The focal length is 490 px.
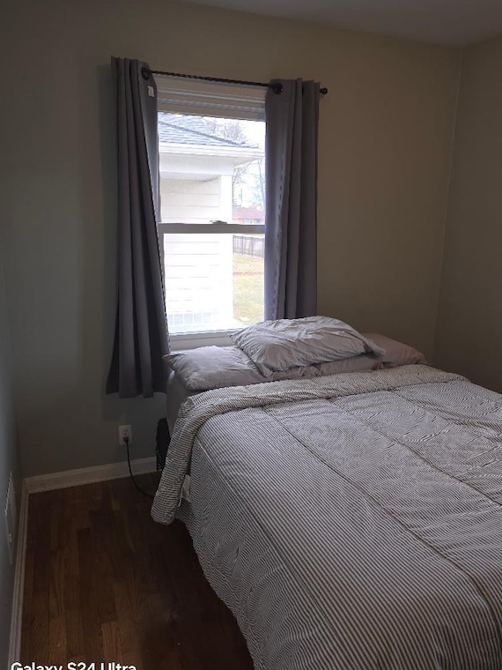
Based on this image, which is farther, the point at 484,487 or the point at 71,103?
the point at 71,103

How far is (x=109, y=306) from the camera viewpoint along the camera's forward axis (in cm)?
256

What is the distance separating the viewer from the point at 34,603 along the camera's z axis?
1.84 metres

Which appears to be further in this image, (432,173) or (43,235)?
(432,173)

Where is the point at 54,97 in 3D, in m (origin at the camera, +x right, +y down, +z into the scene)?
(-0.92, -1.10, 2.29)

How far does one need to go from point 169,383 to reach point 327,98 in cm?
181

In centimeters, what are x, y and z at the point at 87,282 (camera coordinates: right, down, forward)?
(-83, -27, 250)

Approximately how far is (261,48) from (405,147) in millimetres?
1056

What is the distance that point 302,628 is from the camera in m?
1.00

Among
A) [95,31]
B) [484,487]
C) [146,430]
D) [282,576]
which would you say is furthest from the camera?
[146,430]

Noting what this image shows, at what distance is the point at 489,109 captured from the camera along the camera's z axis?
9.24 feet

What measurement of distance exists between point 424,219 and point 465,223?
0.25 m

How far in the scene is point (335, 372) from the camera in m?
2.35

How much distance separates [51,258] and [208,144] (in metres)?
1.03

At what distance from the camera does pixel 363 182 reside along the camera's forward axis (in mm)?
2951

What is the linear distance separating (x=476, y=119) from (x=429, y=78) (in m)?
0.38

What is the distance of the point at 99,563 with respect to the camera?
2.05 metres

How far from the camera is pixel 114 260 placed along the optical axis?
2.53 metres

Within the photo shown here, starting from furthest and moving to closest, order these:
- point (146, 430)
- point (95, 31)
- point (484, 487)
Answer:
point (146, 430)
point (95, 31)
point (484, 487)

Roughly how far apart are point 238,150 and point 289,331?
3.56 feet

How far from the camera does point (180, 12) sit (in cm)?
241

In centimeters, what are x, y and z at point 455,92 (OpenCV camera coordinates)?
(128, -151, 303)
